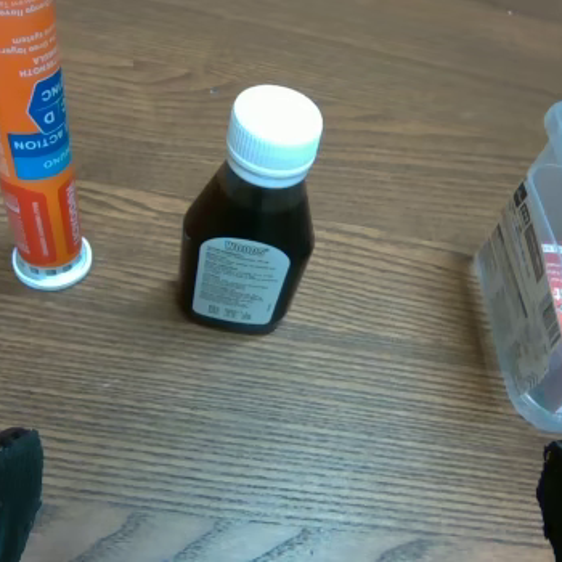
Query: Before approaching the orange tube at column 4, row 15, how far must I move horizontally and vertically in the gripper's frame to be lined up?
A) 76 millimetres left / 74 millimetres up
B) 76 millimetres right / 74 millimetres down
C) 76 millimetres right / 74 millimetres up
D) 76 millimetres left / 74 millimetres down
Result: A)
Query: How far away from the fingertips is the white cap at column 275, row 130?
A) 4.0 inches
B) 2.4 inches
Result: A)
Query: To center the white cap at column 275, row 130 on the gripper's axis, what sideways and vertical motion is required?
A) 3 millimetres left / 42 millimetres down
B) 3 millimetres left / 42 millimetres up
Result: B)
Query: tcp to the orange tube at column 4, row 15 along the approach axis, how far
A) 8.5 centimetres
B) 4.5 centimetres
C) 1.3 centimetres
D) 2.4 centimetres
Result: A)
